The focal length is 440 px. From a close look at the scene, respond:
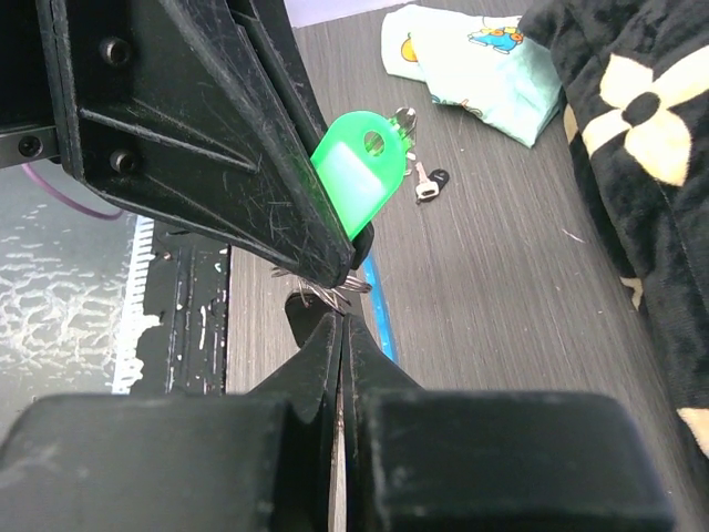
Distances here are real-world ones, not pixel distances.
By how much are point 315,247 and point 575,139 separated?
1.403 feet

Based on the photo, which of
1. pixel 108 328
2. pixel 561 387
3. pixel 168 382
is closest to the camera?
pixel 561 387

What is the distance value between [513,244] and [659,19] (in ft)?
0.71

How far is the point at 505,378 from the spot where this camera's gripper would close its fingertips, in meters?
0.30

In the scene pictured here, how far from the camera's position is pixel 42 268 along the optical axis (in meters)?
0.56

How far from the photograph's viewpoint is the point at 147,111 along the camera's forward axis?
0.12 meters

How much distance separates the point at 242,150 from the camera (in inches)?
4.35

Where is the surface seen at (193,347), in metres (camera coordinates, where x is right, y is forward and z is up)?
(-0.169, 0.472, -0.083)

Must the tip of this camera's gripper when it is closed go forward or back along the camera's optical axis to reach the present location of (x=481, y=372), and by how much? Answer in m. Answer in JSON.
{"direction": "forward", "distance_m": 0.258}

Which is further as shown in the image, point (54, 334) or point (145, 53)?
point (54, 334)

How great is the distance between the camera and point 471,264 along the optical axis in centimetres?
45.4

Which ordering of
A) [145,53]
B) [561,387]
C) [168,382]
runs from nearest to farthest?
[145,53], [561,387], [168,382]

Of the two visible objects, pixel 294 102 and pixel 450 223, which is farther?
pixel 450 223

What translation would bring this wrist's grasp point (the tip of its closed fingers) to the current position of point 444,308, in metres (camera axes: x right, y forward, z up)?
(0.099, 0.291, -0.020)

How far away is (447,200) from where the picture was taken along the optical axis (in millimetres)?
492

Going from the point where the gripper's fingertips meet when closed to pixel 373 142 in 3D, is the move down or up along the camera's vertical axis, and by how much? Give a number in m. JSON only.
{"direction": "up", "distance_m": 0.048}

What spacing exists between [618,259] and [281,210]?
1.226ft

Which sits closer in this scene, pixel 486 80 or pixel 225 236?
pixel 225 236

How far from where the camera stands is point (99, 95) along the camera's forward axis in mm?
112

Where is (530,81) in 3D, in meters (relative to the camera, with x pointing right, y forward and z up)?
(0.214, 0.509, 0.223)

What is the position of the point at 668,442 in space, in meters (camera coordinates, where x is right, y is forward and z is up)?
(0.265, 0.356, -0.142)

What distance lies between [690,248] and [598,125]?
0.430ft

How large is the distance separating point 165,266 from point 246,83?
1.532 feet

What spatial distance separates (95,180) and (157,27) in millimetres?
46

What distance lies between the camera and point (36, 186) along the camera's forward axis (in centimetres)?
62.5

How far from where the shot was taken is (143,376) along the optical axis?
46.7 centimetres

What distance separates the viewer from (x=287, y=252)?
0.12m
